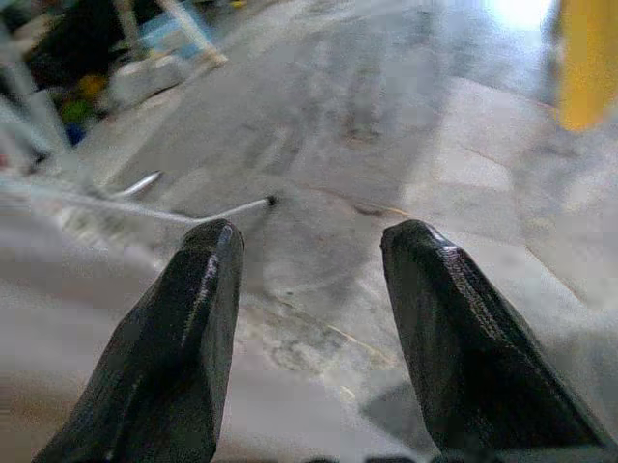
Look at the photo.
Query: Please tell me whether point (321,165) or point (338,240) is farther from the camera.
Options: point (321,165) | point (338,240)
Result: point (321,165)
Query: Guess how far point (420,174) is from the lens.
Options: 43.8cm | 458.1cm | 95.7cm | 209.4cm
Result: 95.7cm
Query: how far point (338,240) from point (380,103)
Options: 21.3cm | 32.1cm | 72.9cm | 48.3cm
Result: 48.3cm
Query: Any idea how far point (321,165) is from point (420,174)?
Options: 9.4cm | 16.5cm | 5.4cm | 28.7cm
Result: 28.7cm
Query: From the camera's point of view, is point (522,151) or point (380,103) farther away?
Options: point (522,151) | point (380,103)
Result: point (380,103)
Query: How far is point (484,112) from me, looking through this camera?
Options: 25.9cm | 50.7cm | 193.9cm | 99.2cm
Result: 99.2cm
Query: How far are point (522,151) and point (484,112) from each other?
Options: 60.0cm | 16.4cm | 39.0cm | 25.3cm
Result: 16.4cm
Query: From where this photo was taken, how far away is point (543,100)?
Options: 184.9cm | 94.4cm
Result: 94.4cm
